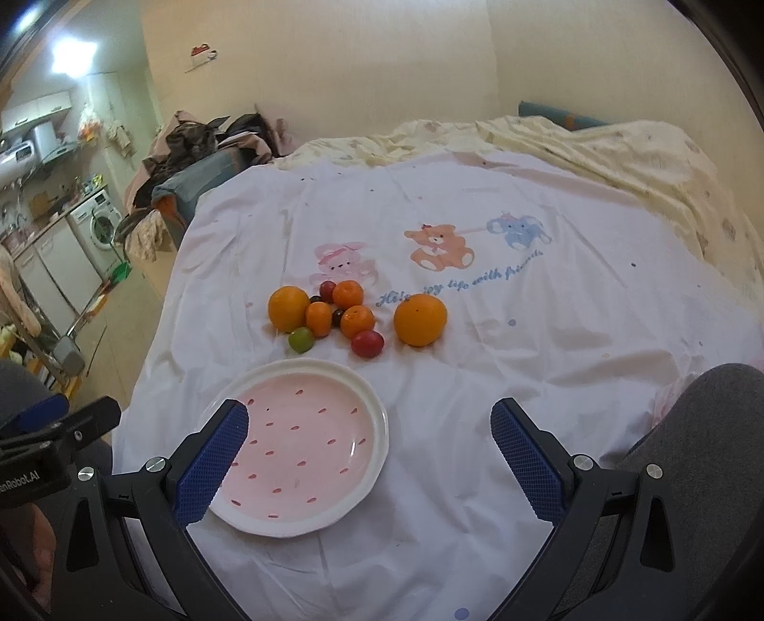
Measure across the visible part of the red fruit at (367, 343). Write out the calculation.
True size ~ 3.6 cm
Edge pixels: (357, 354), (378, 333)
Apparent size = sqrt((378 - 357)**2 + (354 - 333)**2) = 30 px
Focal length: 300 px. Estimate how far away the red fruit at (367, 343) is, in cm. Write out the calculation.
Distance from the camera = focal length * true size / apparent size = 300 * 3.6 / 30 = 36.0 cm
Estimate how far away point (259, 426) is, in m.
0.29
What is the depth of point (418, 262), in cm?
45.3
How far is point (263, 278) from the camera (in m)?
0.48
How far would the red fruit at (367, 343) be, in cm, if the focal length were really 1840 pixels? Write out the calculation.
Distance from the camera = focal length * true size / apparent size = 1840 * 3.6 / 30 = 220.8 cm
